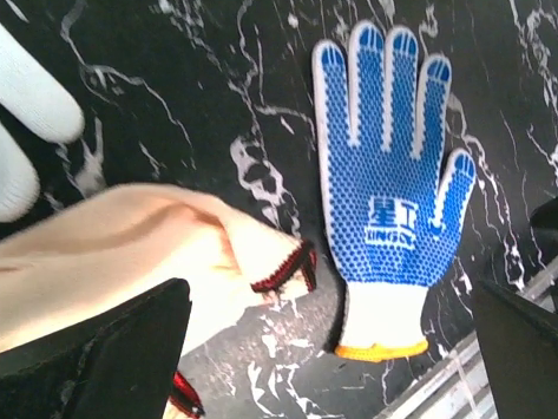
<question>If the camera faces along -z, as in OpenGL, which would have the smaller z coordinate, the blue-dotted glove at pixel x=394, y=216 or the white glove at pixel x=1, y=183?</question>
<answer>the blue-dotted glove</answer>
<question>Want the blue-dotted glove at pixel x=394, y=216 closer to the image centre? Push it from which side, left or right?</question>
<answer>right</answer>
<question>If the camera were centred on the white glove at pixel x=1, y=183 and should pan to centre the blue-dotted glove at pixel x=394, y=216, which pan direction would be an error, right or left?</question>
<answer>left</answer>
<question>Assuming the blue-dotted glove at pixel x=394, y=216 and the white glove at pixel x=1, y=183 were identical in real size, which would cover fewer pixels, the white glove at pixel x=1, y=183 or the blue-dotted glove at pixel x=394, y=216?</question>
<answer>the blue-dotted glove</answer>
